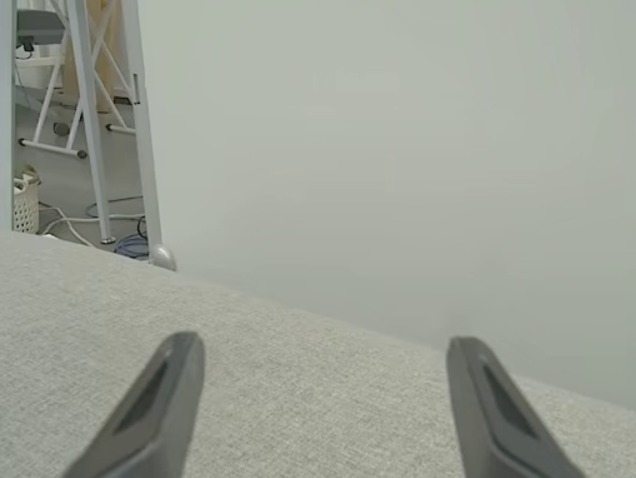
(1) Estimate the camera's range to the point at <229, 273>. Report lengths in centimetres. Just the number.
Solution: 75.2
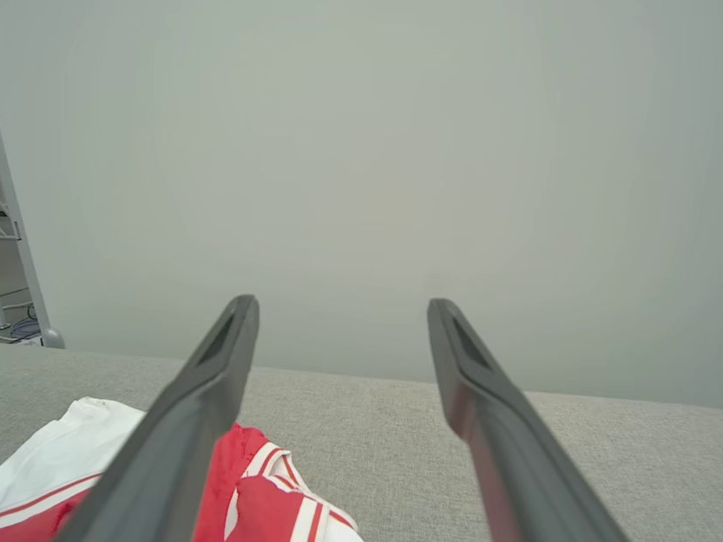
(2) Estimate the camera's range to the point at <552, 162>. Report lengths in centimetres. Just the number.
Solution: 56.0
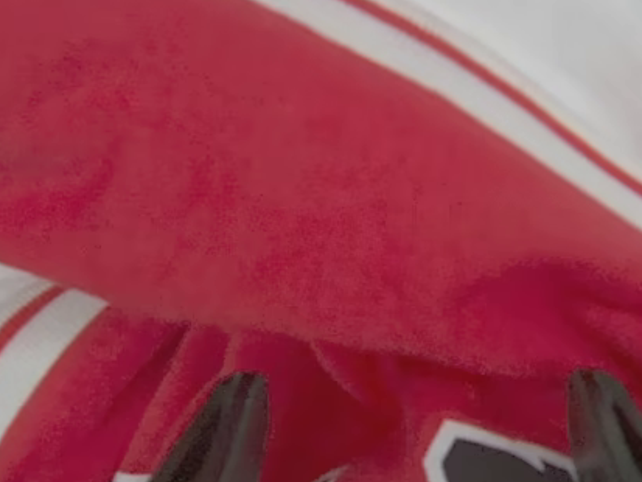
(3) Estimate the camera's range to the point at <448, 394>. Report lengths in centimetres. Just the number.
Solution: 10.1
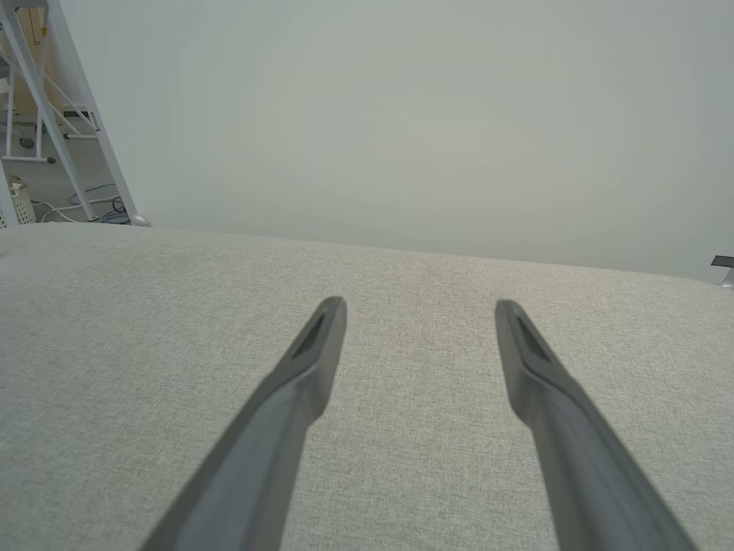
(4) Estimate the camera's range to the point at <270, 154>. Report lengths in centimetres. Just the number.
Solution: 69.9
